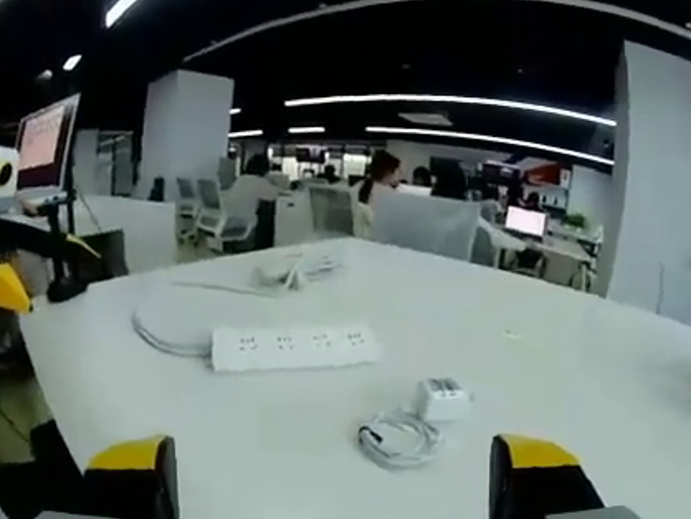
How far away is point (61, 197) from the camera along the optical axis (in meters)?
0.609

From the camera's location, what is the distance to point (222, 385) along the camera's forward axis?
1.122ft

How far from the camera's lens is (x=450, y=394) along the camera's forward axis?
313 mm

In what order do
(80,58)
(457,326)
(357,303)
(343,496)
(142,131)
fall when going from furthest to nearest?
(142,131) > (80,58) > (357,303) > (457,326) > (343,496)

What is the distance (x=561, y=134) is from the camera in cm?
435.4

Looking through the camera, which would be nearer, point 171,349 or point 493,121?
point 171,349

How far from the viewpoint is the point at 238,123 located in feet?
17.626

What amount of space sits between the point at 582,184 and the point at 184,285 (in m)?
5.624

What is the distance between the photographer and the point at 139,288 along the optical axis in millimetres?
603

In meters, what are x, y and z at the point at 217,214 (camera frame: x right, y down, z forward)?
(-1.290, -0.479, 3.362)

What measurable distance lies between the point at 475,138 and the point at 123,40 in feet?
16.985

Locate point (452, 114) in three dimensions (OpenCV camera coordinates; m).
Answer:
(1.635, -2.247, 4.886)

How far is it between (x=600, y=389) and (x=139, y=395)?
1.931 feet

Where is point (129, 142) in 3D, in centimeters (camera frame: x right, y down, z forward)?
(-330.1, -189.4, 446.9)

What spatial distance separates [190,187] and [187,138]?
3.238 ft

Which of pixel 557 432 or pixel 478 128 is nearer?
pixel 557 432

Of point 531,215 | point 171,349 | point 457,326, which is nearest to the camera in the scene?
point 171,349

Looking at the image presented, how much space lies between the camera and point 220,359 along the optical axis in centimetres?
36.4

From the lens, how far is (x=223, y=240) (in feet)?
10.926

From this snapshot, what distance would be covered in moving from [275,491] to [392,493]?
9.0 centimetres

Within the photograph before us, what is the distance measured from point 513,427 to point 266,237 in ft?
11.319

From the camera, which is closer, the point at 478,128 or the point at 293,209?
the point at 293,209

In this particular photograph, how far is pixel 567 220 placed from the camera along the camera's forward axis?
436.7cm
